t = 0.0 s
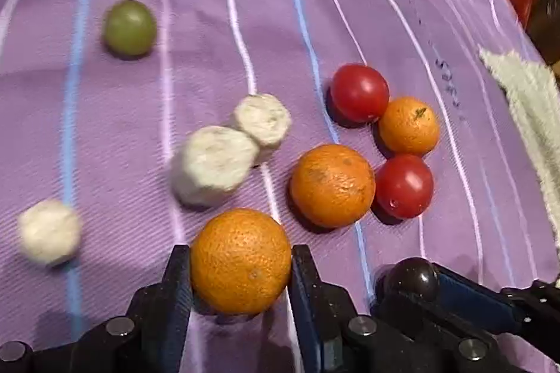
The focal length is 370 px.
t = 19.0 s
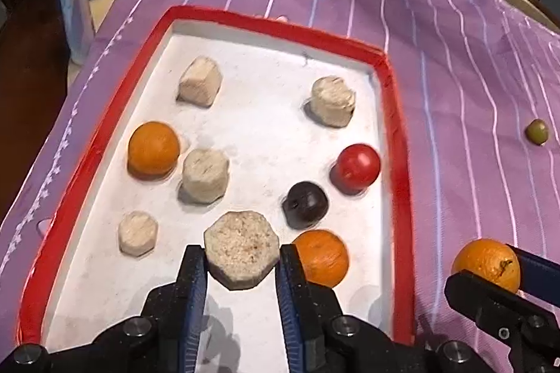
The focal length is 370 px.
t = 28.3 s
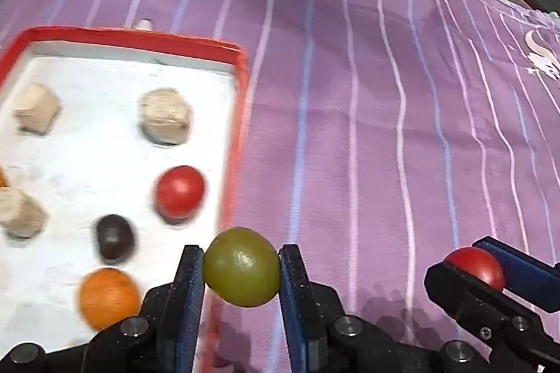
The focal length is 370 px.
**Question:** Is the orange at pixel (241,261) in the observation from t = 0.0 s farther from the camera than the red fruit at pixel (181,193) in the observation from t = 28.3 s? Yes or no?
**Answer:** no

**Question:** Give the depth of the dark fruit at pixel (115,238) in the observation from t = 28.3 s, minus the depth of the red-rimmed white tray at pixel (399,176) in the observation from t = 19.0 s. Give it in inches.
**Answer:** -1.8 inches

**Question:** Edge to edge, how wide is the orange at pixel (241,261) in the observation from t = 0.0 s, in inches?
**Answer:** 1.3 inches

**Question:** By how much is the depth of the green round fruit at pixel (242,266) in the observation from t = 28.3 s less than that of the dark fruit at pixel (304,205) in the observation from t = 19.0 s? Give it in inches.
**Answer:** 4.3 inches

